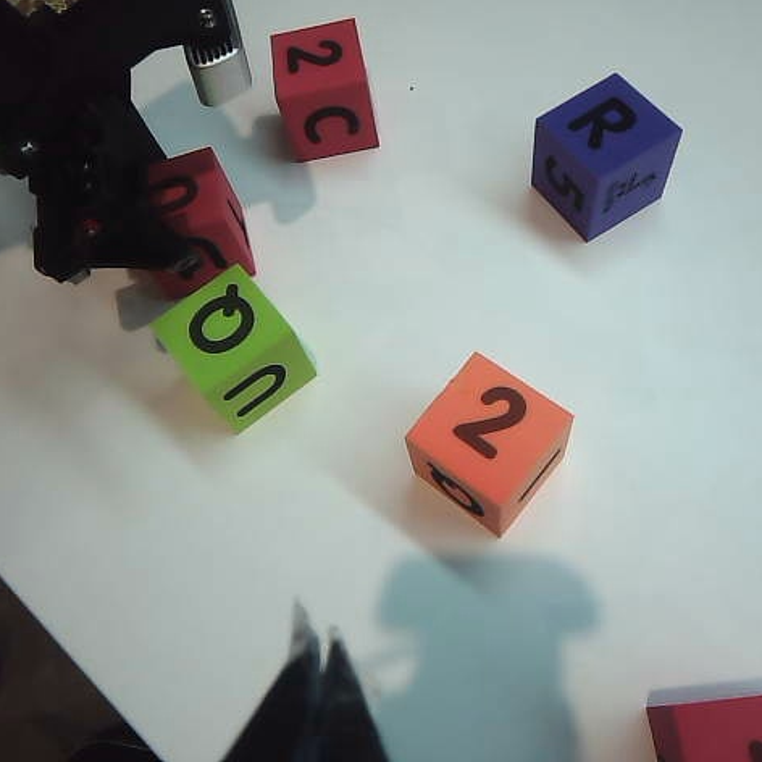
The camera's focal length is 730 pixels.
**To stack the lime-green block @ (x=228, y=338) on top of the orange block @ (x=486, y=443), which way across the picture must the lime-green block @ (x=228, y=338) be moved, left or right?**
right

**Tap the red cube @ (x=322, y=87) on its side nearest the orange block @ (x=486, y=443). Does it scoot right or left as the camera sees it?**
left

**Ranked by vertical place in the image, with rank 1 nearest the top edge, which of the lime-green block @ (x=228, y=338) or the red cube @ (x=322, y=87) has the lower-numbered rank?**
the red cube

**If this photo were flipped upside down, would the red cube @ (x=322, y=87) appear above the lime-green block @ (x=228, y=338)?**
no

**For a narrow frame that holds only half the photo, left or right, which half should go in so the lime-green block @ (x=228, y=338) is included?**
left

